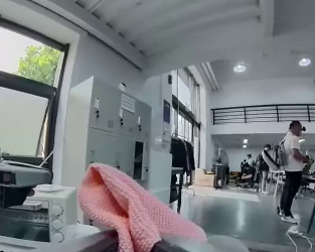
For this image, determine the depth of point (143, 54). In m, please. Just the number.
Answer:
2.423
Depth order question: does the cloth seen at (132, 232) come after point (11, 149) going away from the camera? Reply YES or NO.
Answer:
NO
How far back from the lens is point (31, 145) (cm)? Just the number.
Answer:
125.0
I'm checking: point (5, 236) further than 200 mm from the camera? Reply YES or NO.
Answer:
YES
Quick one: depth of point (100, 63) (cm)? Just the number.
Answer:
176.7
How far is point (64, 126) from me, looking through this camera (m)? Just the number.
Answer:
1.271
